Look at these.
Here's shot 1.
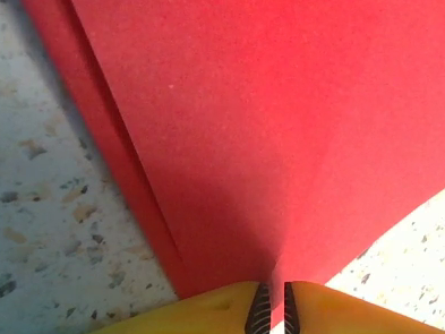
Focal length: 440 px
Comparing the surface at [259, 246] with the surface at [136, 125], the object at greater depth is the surface at [259, 246].
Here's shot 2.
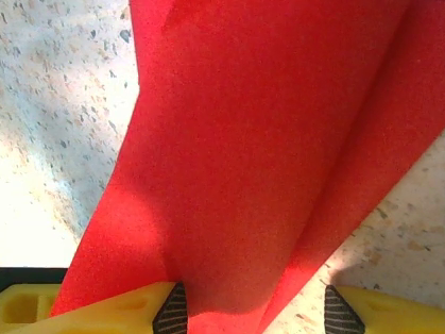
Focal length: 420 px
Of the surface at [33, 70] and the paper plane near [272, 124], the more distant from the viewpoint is the surface at [33, 70].
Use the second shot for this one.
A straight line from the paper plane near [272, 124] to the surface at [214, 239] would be 3 centimetres long.
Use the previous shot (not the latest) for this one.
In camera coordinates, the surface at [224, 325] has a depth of 7 centimetres.
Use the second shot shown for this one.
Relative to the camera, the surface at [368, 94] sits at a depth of 6 centimetres.
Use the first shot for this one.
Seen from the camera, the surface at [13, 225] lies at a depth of 6 centimetres.
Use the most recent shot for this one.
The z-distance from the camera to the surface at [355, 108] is 6 centimetres.
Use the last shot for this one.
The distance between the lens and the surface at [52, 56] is 14 centimetres.
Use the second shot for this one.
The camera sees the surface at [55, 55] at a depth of 13 centimetres.
